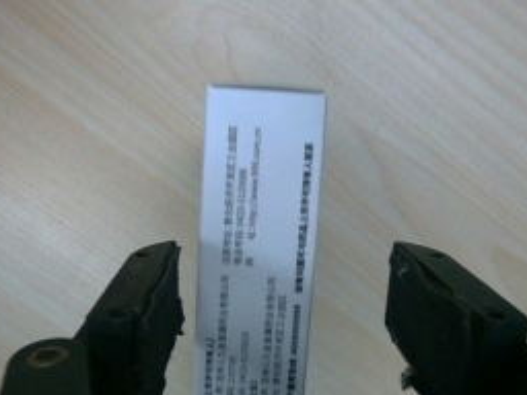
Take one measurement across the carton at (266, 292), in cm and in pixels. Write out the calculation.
Physical size ≈ 2.7 cm
Edges: (198, 288), (311, 295)
Apparent size = √((311 − 198)² + (295 − 288)²) = 113 px
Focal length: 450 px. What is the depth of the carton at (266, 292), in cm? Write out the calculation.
Distance = focal length × physical size / apparent size = 450 × 2.7 / 113 = 10.8 cm
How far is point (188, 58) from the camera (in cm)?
19.0
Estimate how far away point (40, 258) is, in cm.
19.9
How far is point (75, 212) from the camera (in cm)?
19.7
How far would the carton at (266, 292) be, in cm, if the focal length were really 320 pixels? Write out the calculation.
Distance = focal length × physical size / apparent size = 320 × 2.7 / 113 = 7.6 cm
